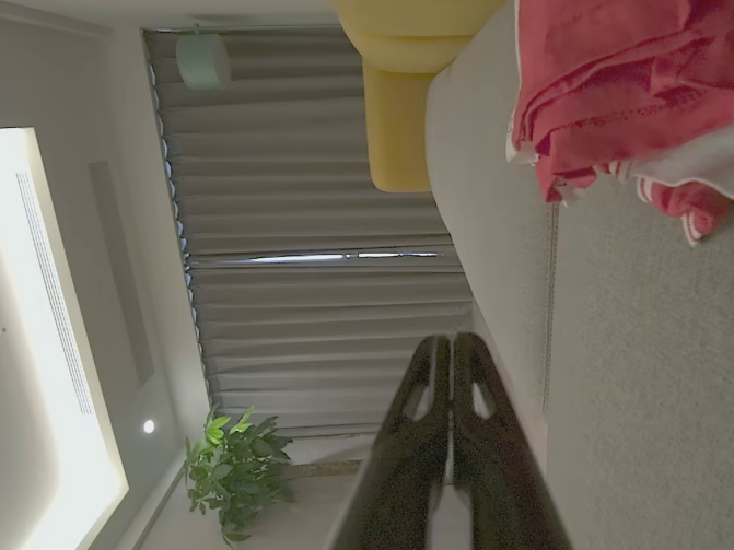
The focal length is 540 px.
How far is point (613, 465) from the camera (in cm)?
28.0
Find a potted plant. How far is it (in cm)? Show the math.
Location: (237, 466)
Edges: (190, 509), (277, 431)
Apparent size = sqrt((277 - 190)**2 + (509 - 431)**2) = 117 px
Real size ~ 73.2 cm
Distance = focal length * real size / apparent size = 540 * 73.2 / 117 = 337.8 cm
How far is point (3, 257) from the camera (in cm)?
234.9
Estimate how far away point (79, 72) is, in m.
2.99
